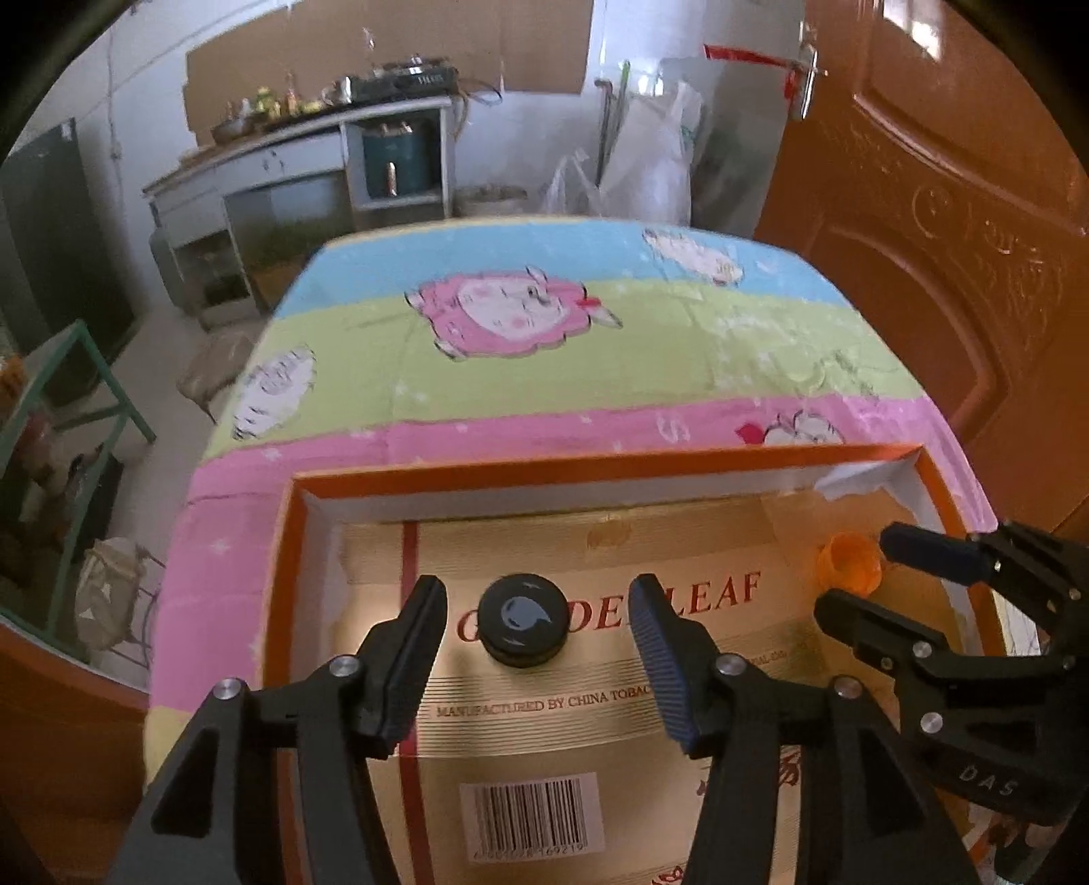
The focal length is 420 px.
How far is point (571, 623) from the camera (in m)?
0.134
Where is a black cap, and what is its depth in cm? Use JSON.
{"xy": [523, 616], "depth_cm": 12.4}
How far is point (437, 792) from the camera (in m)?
0.097
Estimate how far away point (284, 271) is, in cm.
123.5
